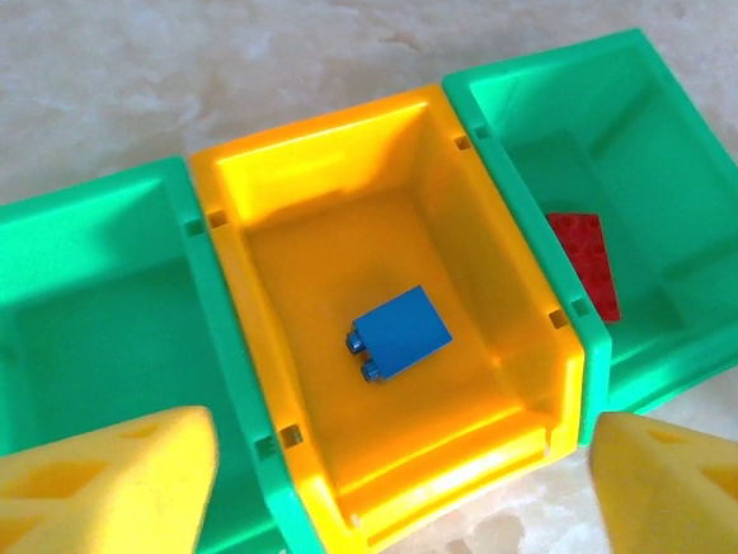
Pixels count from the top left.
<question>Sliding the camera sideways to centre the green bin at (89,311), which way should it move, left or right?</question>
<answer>left</answer>
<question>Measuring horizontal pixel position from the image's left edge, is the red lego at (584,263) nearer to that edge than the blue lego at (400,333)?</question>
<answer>no</answer>
